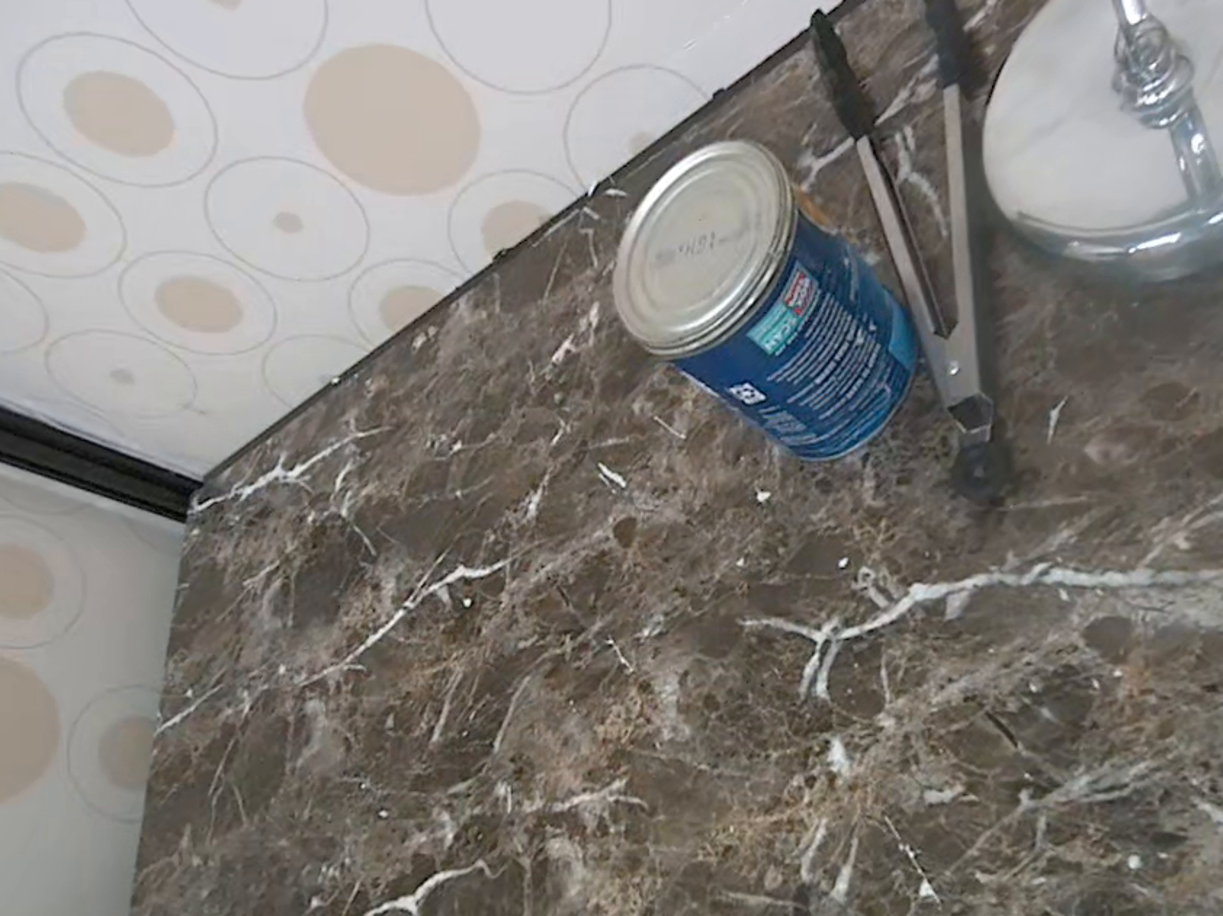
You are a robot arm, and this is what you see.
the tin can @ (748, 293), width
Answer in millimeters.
76 mm

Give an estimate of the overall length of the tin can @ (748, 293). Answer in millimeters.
133 mm

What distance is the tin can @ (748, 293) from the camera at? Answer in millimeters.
350 mm

